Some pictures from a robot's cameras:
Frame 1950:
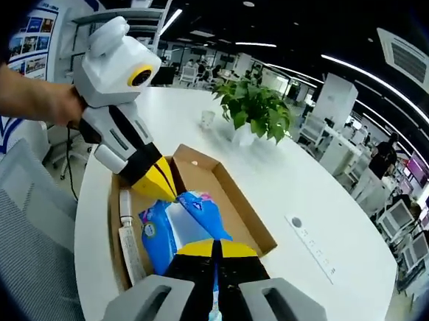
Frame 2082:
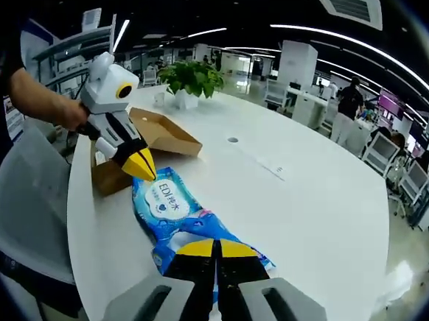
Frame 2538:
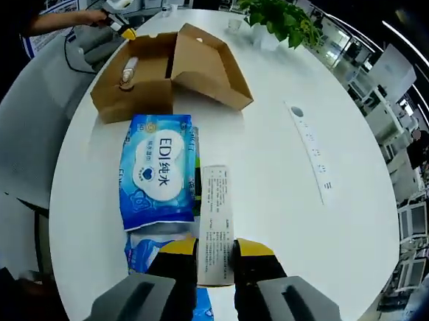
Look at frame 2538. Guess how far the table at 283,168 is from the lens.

About 280 mm from the camera.

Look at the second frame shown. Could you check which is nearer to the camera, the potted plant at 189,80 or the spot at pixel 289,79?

The potted plant at 189,80 sits closer.

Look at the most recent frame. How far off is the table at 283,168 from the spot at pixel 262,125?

~103 mm

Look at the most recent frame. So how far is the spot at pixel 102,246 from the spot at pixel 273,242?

Looks like 274 mm.

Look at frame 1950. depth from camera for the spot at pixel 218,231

Maybe 137 mm.

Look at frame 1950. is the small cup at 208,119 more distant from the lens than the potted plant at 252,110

yes

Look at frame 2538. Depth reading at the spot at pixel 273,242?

Somewhere near 215 mm.

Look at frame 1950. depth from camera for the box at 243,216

Looks like 366 mm.

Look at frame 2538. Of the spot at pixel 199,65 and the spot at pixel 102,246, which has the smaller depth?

The spot at pixel 102,246.

